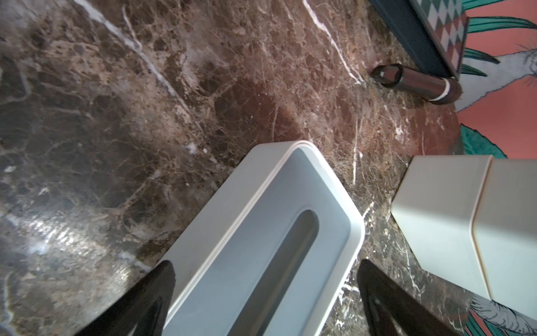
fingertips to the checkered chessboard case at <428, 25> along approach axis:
27 cm.
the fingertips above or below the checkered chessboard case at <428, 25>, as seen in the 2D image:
Below.
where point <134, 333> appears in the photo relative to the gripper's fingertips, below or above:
Below.
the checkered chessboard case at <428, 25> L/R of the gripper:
Right.
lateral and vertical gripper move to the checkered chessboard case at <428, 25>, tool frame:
Right 24 cm, up 13 cm.
